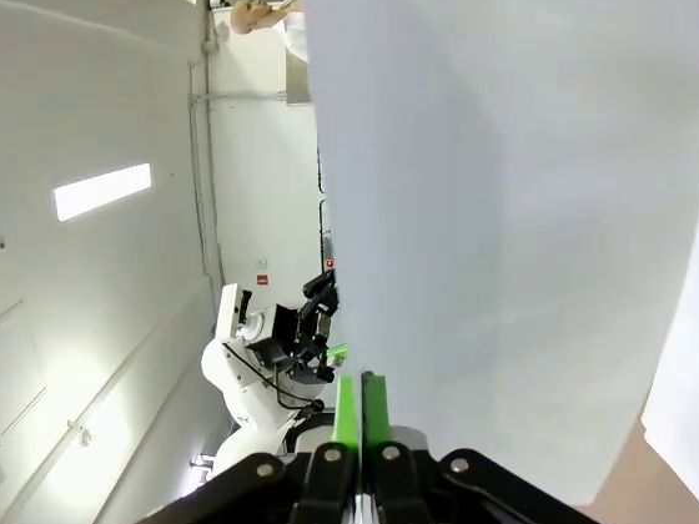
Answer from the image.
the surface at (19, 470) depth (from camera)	159 cm
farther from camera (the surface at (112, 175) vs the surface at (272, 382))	The surface at (112, 175)
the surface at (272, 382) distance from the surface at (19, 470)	195 cm
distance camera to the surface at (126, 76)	266 cm
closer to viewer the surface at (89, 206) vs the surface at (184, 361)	The surface at (89, 206)
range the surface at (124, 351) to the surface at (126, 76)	187 cm
